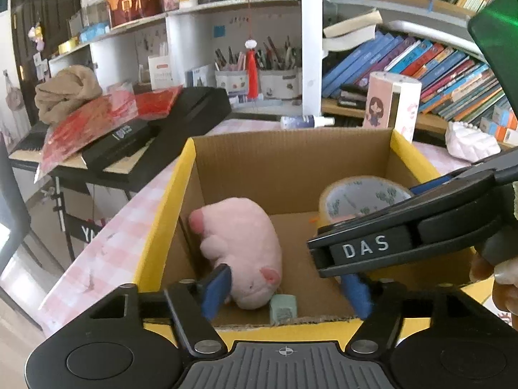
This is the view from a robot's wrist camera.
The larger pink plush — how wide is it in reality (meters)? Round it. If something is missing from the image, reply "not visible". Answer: 0.06
